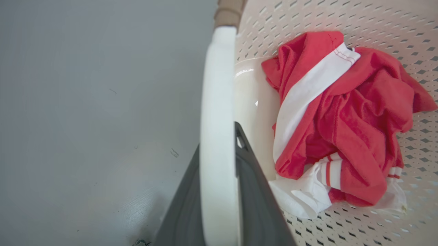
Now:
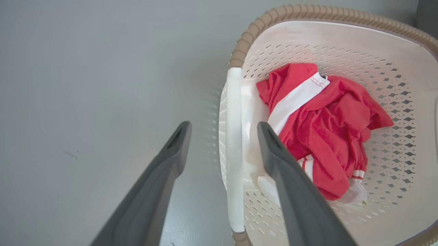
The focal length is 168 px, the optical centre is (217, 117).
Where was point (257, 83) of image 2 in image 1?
[263, 62]
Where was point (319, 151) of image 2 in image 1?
[351, 149]
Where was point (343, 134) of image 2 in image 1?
[379, 124]
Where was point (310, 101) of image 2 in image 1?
[336, 83]
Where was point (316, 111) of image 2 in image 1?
[344, 95]
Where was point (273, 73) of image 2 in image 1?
[284, 48]
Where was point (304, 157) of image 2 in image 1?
[328, 156]
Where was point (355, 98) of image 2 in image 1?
[392, 75]
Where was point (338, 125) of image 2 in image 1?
[374, 113]
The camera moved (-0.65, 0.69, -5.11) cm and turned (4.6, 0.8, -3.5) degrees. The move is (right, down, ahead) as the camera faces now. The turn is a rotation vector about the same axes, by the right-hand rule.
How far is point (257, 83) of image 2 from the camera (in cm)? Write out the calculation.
Same point in image 1: (263, 62)
Lens distortion: small
With the camera's turn undone = (263, 62) rotated by (-4.6, -0.8, 3.5) degrees = (262, 79)
Disparity in x = 262 - 257 = 5 px, too small to triangulate
Estimated depth ~ 24.4 cm
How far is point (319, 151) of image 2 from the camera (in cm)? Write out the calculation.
Same point in image 1: (351, 149)
Lens distortion: small
With the camera's turn undone = (351, 149) rotated by (-4.6, -0.8, 3.5) degrees = (347, 171)
Disparity in x = 347 - 319 = 28 px
Pixels from centre = 347 - 217 = 130 px
Depth = (focal length * move right - pixels from centre * move ahead) / disparity = (168 * (-0.65) - 130 * (-5.11)) / 28 = (-109.2 - (-664.3)) / 28 = 555.1 / 28 = 19.8 cm
